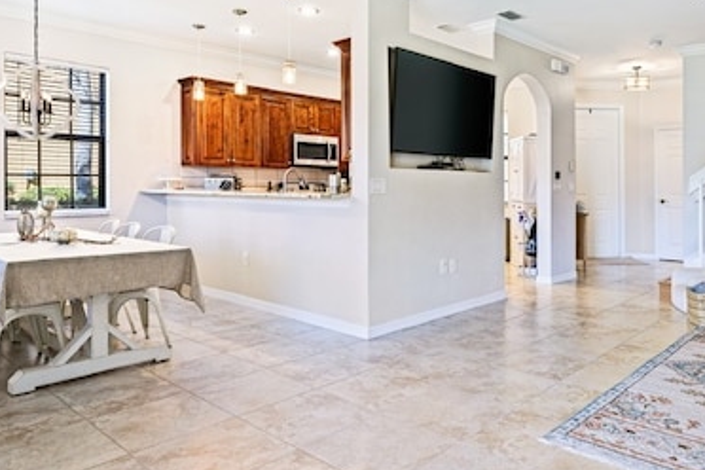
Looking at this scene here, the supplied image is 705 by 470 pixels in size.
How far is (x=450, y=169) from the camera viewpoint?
489 cm

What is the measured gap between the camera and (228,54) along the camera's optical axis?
22.7 feet

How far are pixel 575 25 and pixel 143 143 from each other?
4732 millimetres

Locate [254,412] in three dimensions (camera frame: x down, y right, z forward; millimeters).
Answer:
(876, -465, 3034)

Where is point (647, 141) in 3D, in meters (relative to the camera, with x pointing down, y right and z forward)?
(-1.40, 4.43, 7.87)

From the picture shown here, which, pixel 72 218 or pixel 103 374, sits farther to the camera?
pixel 72 218

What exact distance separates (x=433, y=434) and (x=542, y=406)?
65 centimetres

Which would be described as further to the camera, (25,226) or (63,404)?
(25,226)

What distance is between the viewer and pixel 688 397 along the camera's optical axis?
287cm

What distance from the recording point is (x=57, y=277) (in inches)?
133

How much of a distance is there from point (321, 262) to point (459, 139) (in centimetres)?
162

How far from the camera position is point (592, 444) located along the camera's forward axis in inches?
95.5

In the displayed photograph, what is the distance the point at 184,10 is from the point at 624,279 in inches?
217

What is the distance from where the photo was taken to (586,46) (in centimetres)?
590

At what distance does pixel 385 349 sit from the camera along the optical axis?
3.99 meters

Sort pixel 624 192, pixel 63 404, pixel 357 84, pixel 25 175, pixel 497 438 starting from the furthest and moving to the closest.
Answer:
pixel 624 192
pixel 25 175
pixel 357 84
pixel 63 404
pixel 497 438

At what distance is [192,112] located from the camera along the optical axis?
6.58m

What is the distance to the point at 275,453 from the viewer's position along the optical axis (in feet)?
8.43

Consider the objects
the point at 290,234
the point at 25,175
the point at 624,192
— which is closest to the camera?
the point at 290,234

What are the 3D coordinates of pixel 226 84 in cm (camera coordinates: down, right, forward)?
(-178, -143, 676)

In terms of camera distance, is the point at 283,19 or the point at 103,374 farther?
the point at 283,19

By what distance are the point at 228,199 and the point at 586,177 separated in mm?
5301

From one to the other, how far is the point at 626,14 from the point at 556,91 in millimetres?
1441
